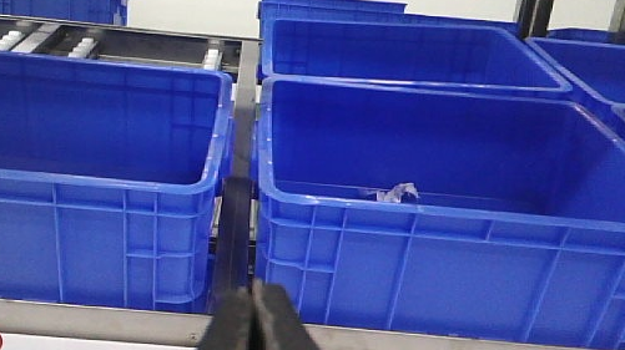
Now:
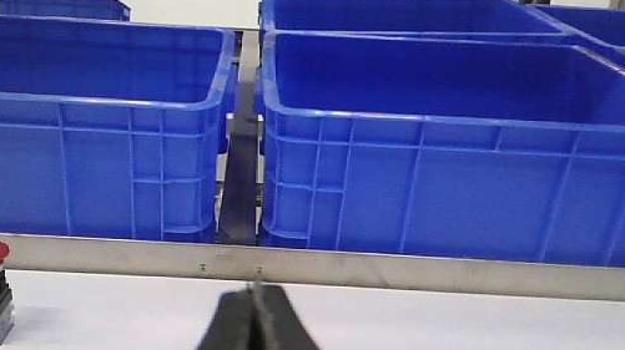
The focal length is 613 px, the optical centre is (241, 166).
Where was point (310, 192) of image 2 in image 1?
[301, 271]
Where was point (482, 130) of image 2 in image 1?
[472, 222]
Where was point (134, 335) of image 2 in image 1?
out of view
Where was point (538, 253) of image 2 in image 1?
[522, 333]
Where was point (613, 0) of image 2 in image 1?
[614, 19]
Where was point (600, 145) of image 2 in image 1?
[589, 239]
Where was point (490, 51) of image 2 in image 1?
[487, 105]
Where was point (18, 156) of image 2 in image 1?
[12, 227]
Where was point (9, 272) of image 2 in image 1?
[2, 336]
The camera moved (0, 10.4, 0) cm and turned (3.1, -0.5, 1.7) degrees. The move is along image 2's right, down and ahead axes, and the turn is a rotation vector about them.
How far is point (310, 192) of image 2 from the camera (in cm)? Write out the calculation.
Match in image 1: (301, 271)
Lens distortion: small
Without the rotation = (301, 271) rotated by (-3.1, 0.5, -1.7) degrees = (311, 304)
Disparity in y = 304 - 192 = 112 px
Pixels from centre = 304 - 166 = 138 px
Depth = (focal length * move down - pixels from centre * move ahead) / disparity = (613 * 10.4 - 138 * 0) / 112 = (6375.2 - 0) / 112 = 6375.2 / 112 = 56.9 cm
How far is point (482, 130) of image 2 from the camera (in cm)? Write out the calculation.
Match in image 1: (472, 222)
Lens distortion: small
Without the rotation = (472, 222) rotated by (-3.1, 0.5, -1.7) degrees = (482, 249)
Disparity in y = 249 - 130 = 119 px
Pixels from centre = 249 - 166 = 83 px
Depth = (focal length * move down - pixels from centre * move ahead) / disparity = (613 * 10.4 - 83 * 0) / 119 = (6375.2 - 0) / 119 = 6375.2 / 119 = 53.6 cm
